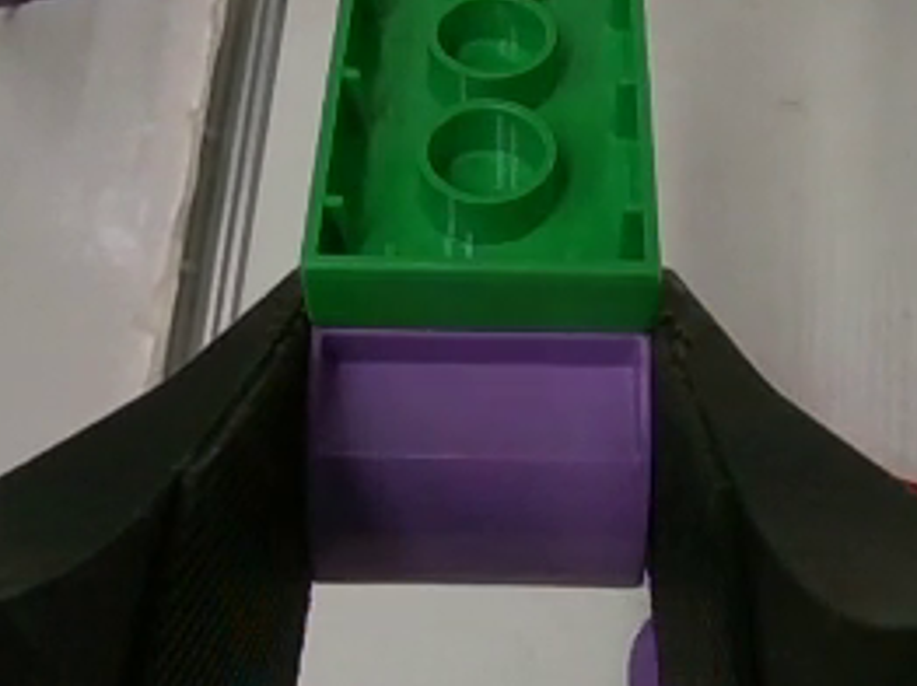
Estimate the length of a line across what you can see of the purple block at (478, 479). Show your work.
True span ≈ 2.3 cm
Endpoints: (477, 584), (481, 335)
Apparent span = √((481 − 477)² + (584 − 335)²) = 249 px
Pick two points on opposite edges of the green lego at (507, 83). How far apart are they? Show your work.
True span ≈ 3.2 cm
Endpoints: (331, 79), (646, 87)
Apparent span = √((646 − 331)² + (87 − 79)²) = 315 px
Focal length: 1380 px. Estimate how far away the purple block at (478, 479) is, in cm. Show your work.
Distance from the camera = focal length × true span / apparent span = 1380 × 2.3 / 249 = 12.7 cm
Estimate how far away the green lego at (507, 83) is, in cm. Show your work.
Distance from the camera = focal length × true span / apparent span = 1380 × 3.2 / 315 = 14.0 cm
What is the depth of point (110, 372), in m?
0.502
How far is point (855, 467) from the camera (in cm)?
9.4
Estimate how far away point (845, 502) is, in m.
0.087
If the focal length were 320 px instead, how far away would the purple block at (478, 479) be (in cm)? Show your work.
Distance from the camera = focal length × true span / apparent span = 320 × 2.3 / 249 = 3.0 cm
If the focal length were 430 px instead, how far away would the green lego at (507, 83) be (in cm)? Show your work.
Distance from the camera = focal length × true span / apparent span = 430 × 3.2 / 315 = 4.4 cm
